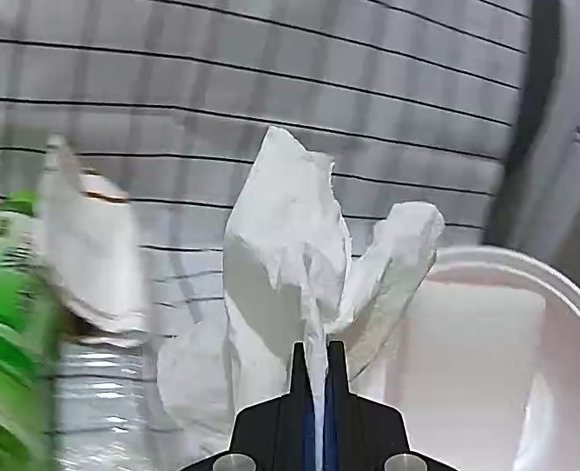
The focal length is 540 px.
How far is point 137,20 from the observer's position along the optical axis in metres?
0.333

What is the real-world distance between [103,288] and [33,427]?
12.5 cm

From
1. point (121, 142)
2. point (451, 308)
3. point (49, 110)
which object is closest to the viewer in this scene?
point (451, 308)

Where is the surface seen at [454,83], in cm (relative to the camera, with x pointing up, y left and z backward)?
(14.1, -15.2, -46.8)

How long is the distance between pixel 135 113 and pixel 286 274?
27.6 cm

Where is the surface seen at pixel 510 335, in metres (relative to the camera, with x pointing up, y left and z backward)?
(-0.050, -0.109, -0.246)

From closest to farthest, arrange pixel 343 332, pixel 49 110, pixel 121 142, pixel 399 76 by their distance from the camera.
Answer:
pixel 343 332 → pixel 49 110 → pixel 121 142 → pixel 399 76

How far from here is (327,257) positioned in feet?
0.450

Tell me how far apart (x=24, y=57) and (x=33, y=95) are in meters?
0.026

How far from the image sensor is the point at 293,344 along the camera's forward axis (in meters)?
0.128

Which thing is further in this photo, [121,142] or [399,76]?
[399,76]

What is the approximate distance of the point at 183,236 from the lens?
429 mm

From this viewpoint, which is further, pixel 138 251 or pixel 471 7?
pixel 471 7

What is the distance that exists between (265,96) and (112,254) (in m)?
0.171

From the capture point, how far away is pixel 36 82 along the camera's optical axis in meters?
0.317

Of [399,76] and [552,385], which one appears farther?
[399,76]

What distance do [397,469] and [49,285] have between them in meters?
0.232

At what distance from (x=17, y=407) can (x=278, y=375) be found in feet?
0.384

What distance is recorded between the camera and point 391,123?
1.502 feet

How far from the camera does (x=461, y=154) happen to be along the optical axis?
496 millimetres

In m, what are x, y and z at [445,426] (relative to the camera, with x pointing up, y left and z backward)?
(-0.088, -0.071, -0.229)

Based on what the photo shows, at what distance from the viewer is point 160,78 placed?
36.3 cm

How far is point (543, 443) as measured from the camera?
9.25 inches
